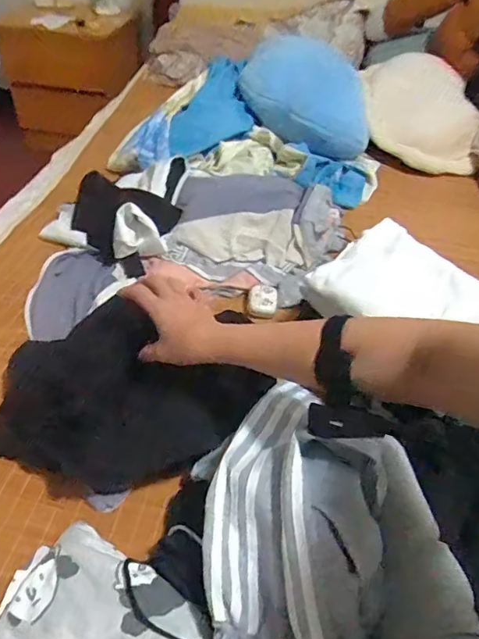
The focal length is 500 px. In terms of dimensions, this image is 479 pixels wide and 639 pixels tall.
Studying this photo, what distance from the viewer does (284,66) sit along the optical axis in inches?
46.04

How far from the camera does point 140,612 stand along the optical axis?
49.4 cm

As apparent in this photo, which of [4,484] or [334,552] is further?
[4,484]

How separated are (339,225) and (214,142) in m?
0.346

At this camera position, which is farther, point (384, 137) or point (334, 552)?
point (384, 137)

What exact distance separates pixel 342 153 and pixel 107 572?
98.8 cm

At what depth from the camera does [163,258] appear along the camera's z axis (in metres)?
0.881

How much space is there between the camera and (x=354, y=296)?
0.673 meters

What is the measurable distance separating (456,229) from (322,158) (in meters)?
0.350

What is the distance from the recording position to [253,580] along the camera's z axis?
0.477 metres

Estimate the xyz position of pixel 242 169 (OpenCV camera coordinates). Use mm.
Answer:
(6, -328, 1092)

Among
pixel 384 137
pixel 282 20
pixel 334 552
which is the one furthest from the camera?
pixel 282 20

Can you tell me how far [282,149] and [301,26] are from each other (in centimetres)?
79.1

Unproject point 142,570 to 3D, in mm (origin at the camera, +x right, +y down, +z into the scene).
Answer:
(-102, 262, 535)

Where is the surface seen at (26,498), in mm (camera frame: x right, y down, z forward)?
(-257, 215, 610)

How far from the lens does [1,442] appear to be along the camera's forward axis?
644 millimetres

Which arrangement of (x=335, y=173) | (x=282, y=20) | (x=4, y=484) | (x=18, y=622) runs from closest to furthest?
1. (x=18, y=622)
2. (x=4, y=484)
3. (x=335, y=173)
4. (x=282, y=20)

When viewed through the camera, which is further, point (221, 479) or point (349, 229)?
point (349, 229)

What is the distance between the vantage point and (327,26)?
1663mm

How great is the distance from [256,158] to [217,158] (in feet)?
0.323

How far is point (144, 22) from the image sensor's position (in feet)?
7.530

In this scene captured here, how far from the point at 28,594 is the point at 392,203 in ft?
3.347

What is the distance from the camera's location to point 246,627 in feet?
1.500
